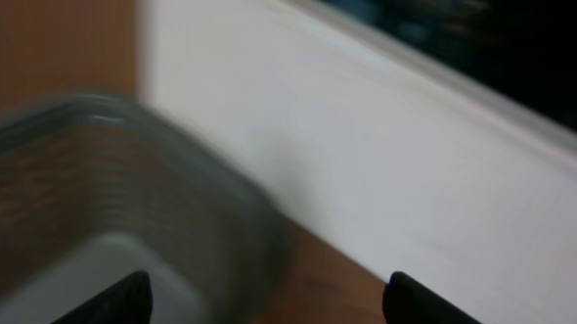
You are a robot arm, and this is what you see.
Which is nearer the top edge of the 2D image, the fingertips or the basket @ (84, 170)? the basket @ (84, 170)
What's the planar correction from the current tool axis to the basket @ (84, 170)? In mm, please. left: 218 / down: 88
